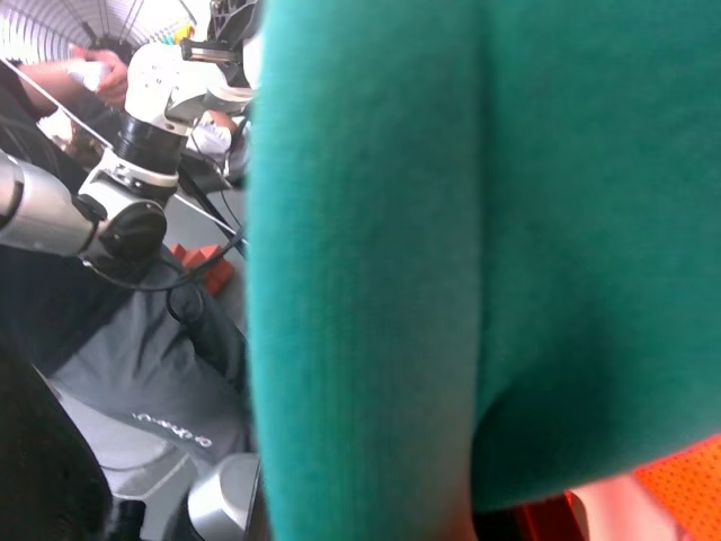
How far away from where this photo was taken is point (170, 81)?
1.190 ft

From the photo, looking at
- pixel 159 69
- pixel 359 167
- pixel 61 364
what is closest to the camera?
pixel 359 167

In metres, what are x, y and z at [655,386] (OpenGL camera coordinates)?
(0.041, -0.016, -0.060)

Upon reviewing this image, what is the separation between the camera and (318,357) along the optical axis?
0.167ft

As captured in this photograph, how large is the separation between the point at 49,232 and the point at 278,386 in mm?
383

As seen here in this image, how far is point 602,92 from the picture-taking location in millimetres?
52

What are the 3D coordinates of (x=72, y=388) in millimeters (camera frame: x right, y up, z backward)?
(-432, -181, -673)

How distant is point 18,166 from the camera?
334 mm

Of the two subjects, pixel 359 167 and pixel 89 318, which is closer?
pixel 359 167

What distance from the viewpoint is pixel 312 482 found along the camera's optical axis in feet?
0.170

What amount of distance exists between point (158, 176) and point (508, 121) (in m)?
0.410

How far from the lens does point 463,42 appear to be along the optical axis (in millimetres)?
51

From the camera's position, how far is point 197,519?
363 mm

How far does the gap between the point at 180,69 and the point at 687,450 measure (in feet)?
1.303

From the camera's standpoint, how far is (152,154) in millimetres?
395

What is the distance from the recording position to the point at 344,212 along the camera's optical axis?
5.0 cm

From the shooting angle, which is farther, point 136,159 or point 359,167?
point 136,159

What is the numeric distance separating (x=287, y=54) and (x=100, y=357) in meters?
0.748

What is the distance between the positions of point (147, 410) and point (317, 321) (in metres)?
0.758

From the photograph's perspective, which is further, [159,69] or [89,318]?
[89,318]

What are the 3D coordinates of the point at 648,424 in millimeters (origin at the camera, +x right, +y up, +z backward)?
(41, -22, -62)

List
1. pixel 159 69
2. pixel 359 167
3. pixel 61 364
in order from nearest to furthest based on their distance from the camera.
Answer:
1. pixel 359 167
2. pixel 159 69
3. pixel 61 364
